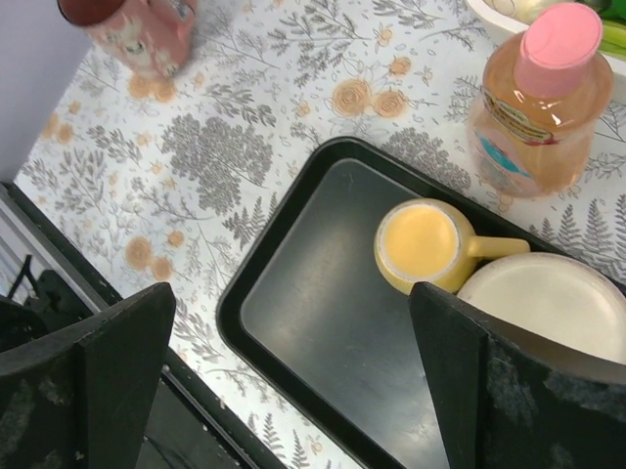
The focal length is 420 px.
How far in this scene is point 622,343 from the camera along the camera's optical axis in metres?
0.24

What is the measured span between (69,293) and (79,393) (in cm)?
50.3

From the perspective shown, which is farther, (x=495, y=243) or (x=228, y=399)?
(x=228, y=399)

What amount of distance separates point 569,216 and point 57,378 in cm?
38.6

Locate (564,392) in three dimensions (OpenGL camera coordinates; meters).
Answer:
(0.039, -0.025, -0.067)

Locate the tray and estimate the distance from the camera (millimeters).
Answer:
(315,323), 416 millimeters

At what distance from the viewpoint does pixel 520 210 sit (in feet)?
1.22

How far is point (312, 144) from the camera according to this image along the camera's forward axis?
44.2 centimetres

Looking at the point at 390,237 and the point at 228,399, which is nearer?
the point at 390,237

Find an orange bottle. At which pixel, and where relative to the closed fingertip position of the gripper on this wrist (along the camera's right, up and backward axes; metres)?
[540, 107], offset (0.121, 0.083, -0.067)

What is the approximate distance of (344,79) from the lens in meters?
0.44

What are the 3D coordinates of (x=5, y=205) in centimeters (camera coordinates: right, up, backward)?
(-44.7, 4.2, -58.9)

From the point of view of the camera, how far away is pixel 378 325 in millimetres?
396

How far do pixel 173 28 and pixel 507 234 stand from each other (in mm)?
416

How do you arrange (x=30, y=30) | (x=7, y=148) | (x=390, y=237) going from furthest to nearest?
(x=7, y=148) → (x=30, y=30) → (x=390, y=237)

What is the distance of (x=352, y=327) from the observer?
0.40m

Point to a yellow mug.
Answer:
(418, 240)

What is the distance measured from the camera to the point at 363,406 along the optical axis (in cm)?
39.1

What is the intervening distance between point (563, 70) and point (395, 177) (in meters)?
0.22

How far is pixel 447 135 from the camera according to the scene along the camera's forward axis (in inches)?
15.69
